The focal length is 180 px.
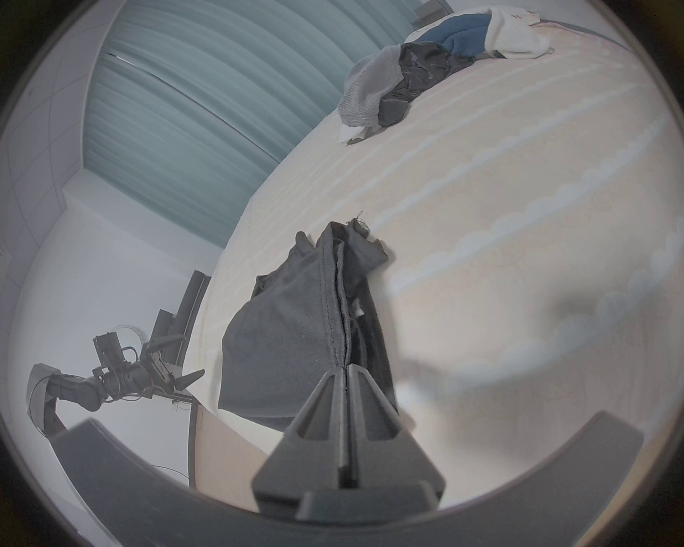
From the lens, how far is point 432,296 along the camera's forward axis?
115 millimetres

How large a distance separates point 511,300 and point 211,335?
652mm

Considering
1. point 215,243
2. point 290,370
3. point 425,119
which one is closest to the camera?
point 290,370

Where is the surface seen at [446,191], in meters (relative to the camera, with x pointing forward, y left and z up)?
(0.140, -0.092, 0.072)

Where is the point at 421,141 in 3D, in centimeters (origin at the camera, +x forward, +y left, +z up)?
(19.1, -10.1, 16.6)

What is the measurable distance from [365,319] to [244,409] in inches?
7.49

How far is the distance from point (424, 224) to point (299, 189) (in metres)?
0.389

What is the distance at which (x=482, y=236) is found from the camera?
105 millimetres

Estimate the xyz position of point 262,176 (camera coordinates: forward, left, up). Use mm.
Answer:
(1562, 763, 938)

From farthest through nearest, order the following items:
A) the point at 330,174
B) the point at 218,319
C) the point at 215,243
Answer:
1. the point at 215,243
2. the point at 218,319
3. the point at 330,174

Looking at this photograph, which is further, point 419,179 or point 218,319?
point 218,319

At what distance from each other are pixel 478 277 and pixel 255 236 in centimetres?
58.2

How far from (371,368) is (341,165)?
340 mm

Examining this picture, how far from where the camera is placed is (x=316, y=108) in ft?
3.618

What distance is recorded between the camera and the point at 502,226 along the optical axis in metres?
0.097

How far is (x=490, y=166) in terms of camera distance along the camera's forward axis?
0.116 m

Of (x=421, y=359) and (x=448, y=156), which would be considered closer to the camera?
(x=421, y=359)

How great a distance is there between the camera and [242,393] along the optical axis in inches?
7.50

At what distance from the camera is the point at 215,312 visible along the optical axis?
21.70 inches

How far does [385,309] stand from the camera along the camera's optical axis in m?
0.136

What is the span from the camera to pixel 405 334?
0.116m

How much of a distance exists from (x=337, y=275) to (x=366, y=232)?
7.0 centimetres

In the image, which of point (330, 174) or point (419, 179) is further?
point (330, 174)
